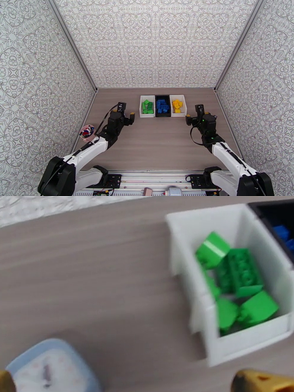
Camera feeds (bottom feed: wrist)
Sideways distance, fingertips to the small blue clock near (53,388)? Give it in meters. left by 0.066 m
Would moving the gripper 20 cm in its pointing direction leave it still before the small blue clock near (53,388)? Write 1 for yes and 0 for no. 0
